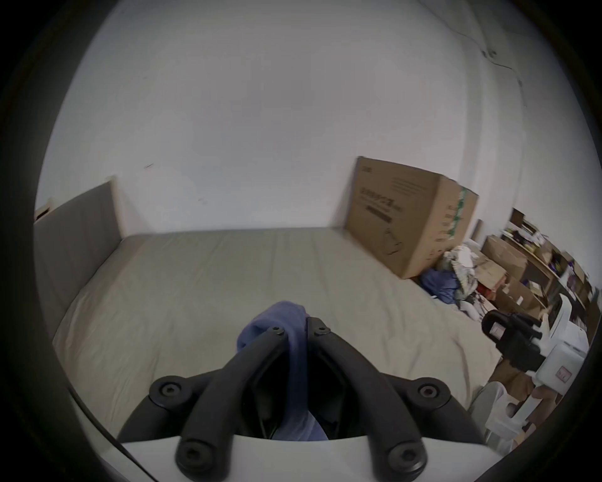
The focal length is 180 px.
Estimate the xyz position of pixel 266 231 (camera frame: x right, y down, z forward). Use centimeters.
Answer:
(-20.0, -5.8, 101.6)

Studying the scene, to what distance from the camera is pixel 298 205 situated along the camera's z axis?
1.08m

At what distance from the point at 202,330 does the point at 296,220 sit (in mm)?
847

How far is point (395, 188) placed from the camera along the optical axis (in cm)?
76.4

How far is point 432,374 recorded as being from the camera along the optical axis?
1.047 ft

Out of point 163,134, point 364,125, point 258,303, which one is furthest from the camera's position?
point 364,125

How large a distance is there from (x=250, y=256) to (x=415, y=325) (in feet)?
2.37

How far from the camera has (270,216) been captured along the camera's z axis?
1.05 meters

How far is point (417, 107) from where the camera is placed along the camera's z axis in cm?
91.9

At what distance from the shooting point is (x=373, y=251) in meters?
0.94

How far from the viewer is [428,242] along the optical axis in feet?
2.17

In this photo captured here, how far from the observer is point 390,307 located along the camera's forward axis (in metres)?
0.57

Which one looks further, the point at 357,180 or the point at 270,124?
the point at 357,180

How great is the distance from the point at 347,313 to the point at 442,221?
59.0 cm

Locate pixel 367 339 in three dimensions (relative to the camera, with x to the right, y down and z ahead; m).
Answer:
(0.192, 0.286, 0.450)

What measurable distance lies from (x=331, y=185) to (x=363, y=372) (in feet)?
3.66

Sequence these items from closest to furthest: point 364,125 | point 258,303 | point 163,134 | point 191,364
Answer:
point 191,364, point 258,303, point 163,134, point 364,125

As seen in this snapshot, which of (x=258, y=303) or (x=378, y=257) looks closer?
(x=258, y=303)

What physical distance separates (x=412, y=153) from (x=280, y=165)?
1055 millimetres

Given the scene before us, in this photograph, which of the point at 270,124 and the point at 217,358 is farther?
the point at 270,124

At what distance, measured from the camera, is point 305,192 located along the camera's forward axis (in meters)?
1.05

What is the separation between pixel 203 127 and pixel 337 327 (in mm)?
1063

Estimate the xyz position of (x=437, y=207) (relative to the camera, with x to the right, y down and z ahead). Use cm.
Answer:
(55.7, -13.9, 58.2)
